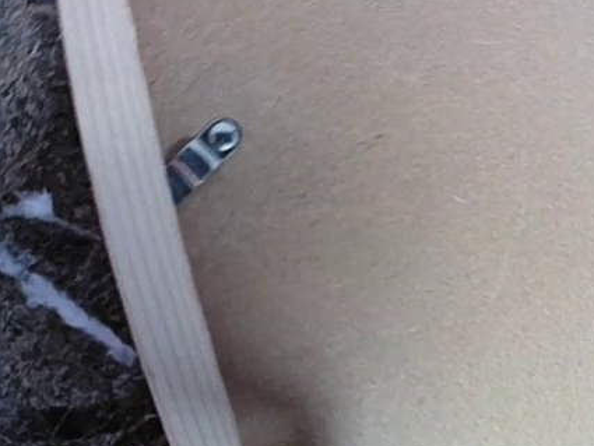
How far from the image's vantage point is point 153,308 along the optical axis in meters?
0.086

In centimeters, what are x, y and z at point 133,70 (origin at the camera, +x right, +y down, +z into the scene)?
(-3.2, -3.0, 8.7)

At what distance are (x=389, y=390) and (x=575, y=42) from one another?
13.5 cm

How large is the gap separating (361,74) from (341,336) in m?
0.067

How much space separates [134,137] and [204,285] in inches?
1.52

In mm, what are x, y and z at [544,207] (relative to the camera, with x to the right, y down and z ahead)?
(77, -6, 135)

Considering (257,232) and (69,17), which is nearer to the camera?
(69,17)

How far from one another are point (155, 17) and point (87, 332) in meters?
0.076

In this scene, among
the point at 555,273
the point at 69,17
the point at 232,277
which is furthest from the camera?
the point at 555,273

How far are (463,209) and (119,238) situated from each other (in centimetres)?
9.0

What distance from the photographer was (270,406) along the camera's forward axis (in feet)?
0.365

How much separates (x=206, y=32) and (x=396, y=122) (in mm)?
54

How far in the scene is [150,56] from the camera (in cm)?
10.6

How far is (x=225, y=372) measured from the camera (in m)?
0.108

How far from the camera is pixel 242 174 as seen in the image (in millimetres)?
112

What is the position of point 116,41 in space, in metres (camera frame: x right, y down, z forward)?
(-0.036, -0.037, 0.087)

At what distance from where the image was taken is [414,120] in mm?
125

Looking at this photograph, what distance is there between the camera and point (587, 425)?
0.139m

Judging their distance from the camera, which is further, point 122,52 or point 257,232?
point 257,232

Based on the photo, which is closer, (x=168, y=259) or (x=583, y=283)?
(x=168, y=259)

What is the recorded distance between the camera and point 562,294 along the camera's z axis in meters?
0.136

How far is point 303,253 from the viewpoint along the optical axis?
0.115 m

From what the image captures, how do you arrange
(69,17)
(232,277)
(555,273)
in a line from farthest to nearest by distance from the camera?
(555,273) → (232,277) → (69,17)
